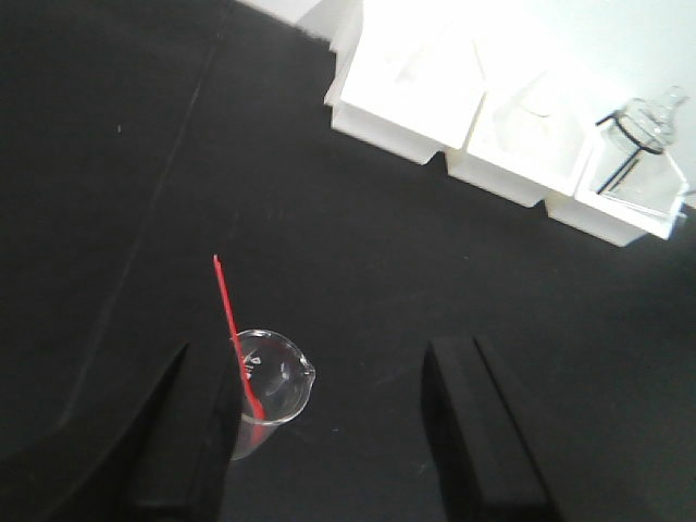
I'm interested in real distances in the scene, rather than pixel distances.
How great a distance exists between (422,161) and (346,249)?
20.5cm

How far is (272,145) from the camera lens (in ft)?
1.843

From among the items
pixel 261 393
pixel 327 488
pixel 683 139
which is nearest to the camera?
pixel 261 393

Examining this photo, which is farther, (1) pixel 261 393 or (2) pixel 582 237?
(2) pixel 582 237

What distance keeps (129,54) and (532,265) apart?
19.63 inches

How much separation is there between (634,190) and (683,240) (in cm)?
18.0

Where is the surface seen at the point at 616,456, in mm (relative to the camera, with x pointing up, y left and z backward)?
(-200, -257, -496)

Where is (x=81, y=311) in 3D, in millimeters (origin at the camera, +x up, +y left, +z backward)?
(-50, 171, -365)

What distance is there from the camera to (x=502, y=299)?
1.858 feet

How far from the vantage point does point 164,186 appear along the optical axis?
46.4 centimetres

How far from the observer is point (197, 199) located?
471 mm

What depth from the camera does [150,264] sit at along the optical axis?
0.410 metres

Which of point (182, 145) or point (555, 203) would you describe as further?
point (555, 203)

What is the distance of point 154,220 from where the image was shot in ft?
1.438

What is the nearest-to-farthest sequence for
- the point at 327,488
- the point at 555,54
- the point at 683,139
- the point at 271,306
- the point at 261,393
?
the point at 261,393 < the point at 327,488 < the point at 271,306 < the point at 555,54 < the point at 683,139

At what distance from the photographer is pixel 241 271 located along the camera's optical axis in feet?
1.450

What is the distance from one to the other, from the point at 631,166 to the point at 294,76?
1.565 ft

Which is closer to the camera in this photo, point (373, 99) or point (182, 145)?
point (182, 145)

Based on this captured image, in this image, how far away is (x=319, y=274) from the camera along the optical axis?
18.79 inches

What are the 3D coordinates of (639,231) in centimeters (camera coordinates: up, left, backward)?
(0.9, -40.3, -71.6)

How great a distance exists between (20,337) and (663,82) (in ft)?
2.869

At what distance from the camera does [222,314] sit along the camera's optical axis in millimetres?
409

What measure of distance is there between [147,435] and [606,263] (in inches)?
28.78
